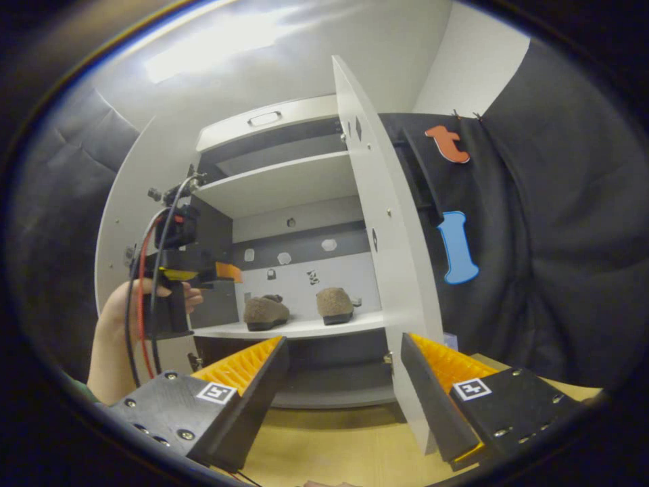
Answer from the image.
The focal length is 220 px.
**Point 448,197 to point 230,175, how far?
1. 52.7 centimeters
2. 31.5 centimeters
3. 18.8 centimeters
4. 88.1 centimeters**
4.

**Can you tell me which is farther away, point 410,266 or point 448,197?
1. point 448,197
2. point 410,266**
1.

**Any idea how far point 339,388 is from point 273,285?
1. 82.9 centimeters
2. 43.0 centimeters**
2.

